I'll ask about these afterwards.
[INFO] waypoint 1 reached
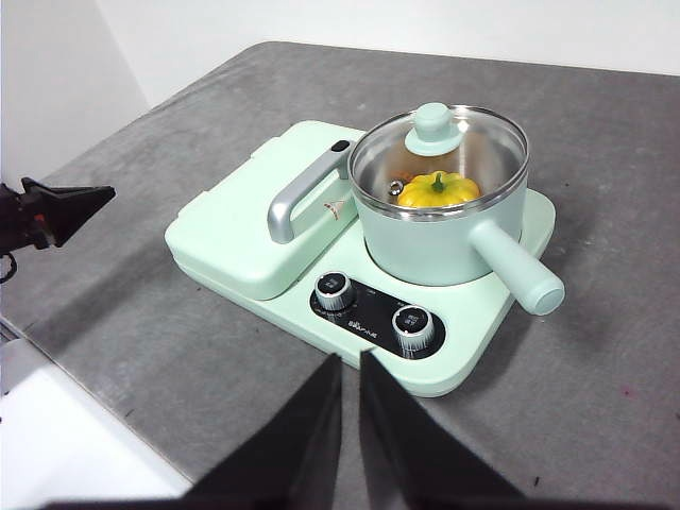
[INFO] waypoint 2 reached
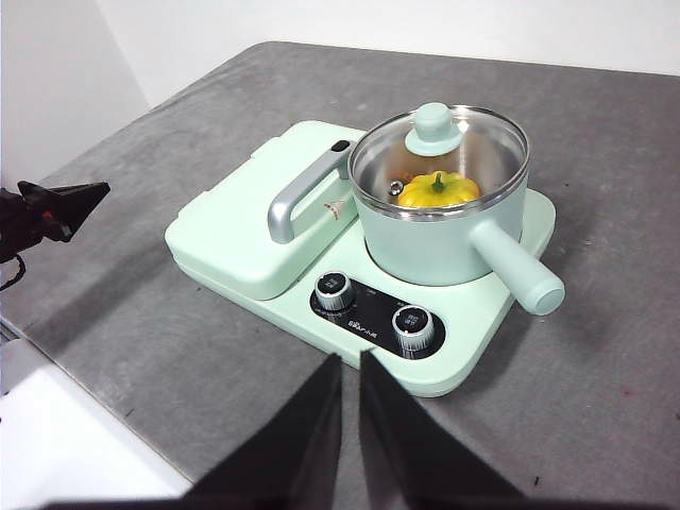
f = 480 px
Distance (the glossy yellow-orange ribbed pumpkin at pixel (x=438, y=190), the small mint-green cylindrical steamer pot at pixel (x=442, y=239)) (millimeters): 67
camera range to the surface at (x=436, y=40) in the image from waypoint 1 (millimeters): 873
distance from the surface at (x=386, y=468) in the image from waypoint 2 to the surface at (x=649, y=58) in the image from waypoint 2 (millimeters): 815
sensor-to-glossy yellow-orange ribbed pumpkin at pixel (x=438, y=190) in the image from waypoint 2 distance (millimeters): 440
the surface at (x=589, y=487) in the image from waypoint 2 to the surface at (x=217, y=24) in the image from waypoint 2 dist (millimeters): 1197
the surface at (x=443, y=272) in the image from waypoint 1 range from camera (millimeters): 421
